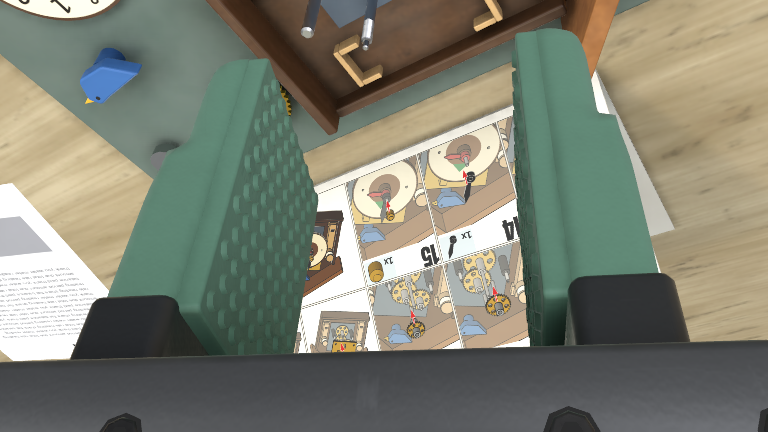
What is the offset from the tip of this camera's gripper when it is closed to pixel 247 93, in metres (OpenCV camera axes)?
(-0.026, -0.003, -0.017)

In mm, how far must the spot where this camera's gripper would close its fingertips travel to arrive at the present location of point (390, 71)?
338

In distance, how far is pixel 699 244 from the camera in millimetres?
605

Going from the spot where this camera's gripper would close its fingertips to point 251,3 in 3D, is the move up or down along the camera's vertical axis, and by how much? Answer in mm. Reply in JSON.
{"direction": "up", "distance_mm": 114}

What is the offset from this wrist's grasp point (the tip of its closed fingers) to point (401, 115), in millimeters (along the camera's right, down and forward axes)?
(9, -58, 386)

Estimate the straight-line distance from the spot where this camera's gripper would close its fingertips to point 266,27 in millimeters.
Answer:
325

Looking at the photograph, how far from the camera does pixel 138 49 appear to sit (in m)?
0.475

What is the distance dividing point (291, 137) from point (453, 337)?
0.387 m

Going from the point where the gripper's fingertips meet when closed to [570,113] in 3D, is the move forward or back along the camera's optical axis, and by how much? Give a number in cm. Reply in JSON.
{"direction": "back", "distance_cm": 3.3}

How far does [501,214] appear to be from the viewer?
0.489m

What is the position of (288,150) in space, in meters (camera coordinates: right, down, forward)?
(-0.017, -0.012, 0.125)

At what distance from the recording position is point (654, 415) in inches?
2.39

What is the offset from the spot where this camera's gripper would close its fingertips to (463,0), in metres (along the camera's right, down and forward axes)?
(0.044, -0.113, 0.285)

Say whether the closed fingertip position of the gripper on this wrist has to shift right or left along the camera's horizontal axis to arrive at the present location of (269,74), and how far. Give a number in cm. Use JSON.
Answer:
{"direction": "left", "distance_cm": 2.4}

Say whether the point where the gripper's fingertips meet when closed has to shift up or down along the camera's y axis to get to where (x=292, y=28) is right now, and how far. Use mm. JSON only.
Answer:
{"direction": "up", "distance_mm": 102}

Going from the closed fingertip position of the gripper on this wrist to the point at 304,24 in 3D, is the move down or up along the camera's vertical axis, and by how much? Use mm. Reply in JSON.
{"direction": "up", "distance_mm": 71}

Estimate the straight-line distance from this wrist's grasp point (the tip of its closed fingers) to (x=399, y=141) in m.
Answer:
0.409

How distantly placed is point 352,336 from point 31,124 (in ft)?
1.005

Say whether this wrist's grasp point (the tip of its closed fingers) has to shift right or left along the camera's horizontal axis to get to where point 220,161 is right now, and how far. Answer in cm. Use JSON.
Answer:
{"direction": "left", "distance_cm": 2.8}

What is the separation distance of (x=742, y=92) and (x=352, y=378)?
493 mm
